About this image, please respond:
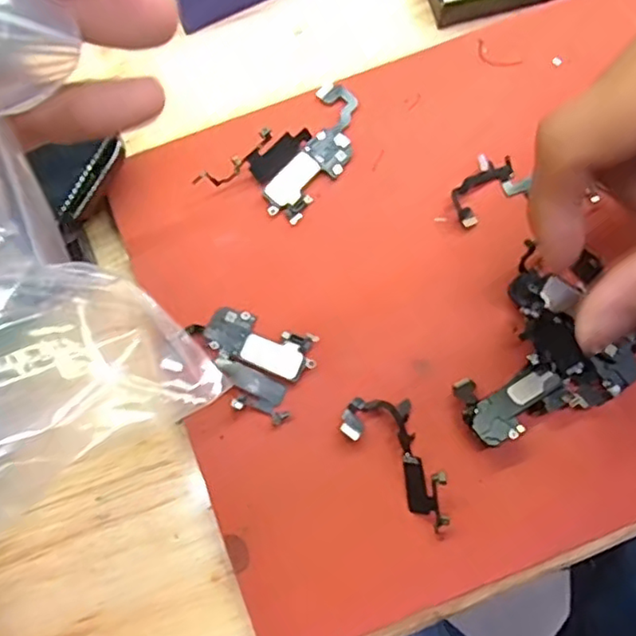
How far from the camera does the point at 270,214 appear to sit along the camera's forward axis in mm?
238

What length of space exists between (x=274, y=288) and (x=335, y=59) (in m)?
0.10

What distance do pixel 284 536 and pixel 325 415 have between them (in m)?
0.04

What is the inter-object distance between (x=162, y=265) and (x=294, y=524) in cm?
10.6

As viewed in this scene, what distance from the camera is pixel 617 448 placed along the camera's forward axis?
0.22m

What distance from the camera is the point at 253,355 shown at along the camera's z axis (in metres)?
0.23

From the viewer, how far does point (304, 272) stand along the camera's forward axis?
0.764 ft

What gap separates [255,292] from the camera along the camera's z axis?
0.23 meters

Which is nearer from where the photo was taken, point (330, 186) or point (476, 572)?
point (476, 572)

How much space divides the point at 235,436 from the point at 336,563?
0.06 metres

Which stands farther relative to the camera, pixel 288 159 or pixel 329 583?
pixel 288 159

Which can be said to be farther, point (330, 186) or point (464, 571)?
point (330, 186)

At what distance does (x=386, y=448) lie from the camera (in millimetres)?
221

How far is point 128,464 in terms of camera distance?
230mm

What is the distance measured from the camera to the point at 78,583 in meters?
0.23

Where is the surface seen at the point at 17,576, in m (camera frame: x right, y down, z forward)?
(-0.109, 0.094, 0.224)

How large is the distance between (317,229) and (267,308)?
1.43 inches

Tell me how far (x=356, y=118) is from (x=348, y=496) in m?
0.14

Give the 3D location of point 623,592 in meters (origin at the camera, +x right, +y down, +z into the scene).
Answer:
(0.187, 0.168, 0.378)

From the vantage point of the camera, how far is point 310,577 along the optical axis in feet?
0.71

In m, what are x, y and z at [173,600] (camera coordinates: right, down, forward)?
(-0.052, 0.101, 0.222)
